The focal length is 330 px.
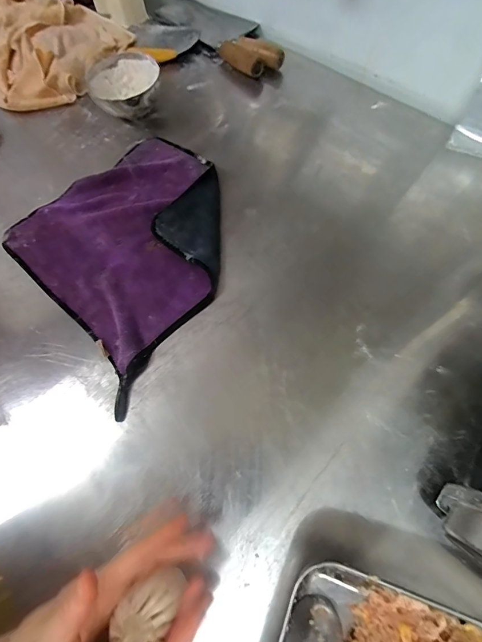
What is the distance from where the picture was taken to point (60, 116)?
0.556m

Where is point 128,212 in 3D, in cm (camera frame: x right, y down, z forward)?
(-15.9, -15.3, 46.1)

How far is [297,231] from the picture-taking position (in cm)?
44.0

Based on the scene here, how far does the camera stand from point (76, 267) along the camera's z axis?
43.5cm

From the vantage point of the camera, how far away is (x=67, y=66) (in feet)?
1.841

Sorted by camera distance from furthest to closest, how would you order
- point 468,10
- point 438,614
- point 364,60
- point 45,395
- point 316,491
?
point 364,60 > point 468,10 > point 45,395 > point 316,491 > point 438,614

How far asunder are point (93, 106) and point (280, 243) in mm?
421

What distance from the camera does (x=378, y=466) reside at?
0.329m

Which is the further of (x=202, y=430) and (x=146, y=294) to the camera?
(x=146, y=294)

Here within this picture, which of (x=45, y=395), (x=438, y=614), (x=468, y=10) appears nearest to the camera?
(x=438, y=614)

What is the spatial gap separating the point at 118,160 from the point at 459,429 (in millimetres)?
576

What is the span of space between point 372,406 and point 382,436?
0.099 feet

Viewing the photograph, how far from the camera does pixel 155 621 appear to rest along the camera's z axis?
0.246 m

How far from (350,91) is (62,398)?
640 millimetres

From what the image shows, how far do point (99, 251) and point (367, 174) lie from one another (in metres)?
0.404

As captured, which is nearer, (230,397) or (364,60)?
(230,397)

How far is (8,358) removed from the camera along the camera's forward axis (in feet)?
1.292

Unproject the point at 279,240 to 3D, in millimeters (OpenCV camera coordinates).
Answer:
(51, -108, 441)

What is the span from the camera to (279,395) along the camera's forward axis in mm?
361

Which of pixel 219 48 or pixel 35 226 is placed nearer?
pixel 35 226

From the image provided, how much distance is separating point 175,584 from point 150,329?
248 millimetres

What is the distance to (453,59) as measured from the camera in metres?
0.462

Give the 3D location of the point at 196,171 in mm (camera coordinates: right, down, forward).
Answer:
(-67, -226, 493)
